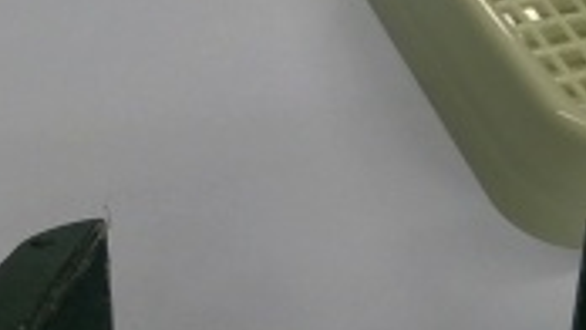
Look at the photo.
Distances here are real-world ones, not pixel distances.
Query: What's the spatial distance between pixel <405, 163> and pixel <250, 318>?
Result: Looks like 5.8 cm.
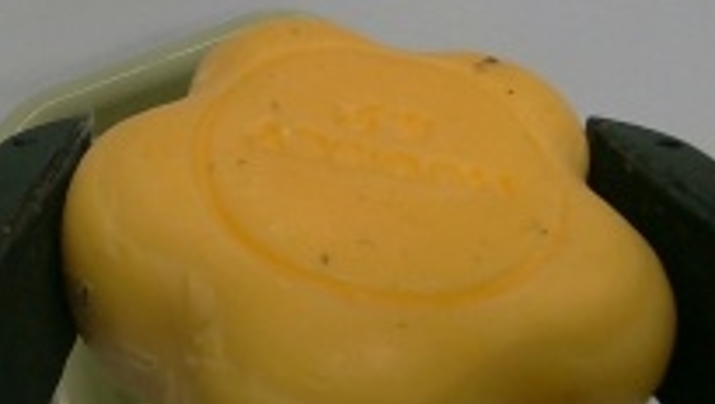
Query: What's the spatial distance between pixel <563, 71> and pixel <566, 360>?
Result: Looks like 15.1 cm.
